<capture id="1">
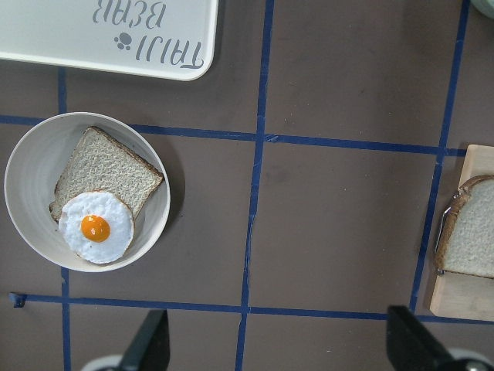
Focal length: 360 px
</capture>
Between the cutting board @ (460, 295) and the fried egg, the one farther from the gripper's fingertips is the cutting board.
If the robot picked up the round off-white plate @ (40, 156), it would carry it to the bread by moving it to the right in the frame.
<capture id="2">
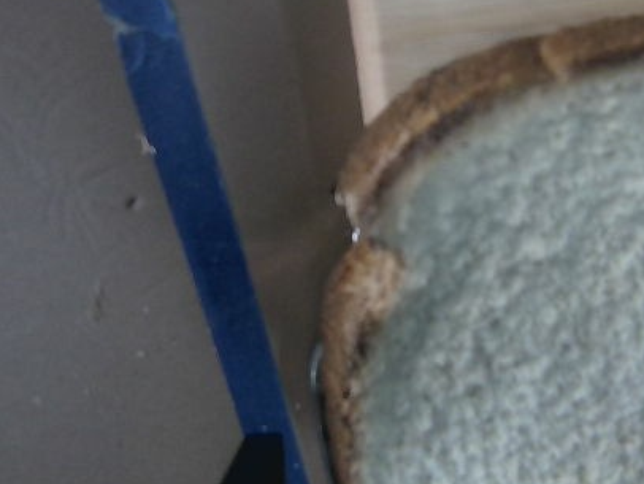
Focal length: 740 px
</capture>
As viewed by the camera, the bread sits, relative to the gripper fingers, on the right.
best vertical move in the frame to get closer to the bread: up
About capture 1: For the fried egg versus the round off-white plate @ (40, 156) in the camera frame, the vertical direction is down.
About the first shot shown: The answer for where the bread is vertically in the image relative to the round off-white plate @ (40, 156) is down.
